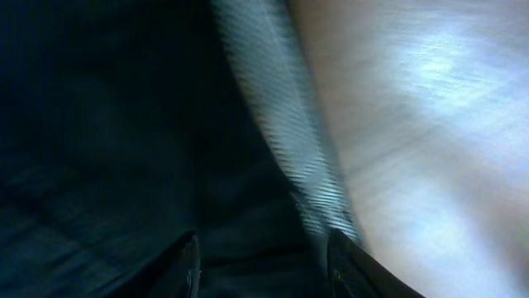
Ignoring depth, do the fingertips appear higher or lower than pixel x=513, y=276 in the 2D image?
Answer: Higher.
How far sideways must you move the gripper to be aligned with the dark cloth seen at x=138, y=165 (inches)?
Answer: Left: 2.4 inches.
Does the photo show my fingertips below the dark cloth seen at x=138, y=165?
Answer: Yes.
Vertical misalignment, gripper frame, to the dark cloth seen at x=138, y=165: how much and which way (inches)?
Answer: Up: 0.3 inches.
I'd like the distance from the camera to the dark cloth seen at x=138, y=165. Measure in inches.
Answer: Approx. 5.1 inches.
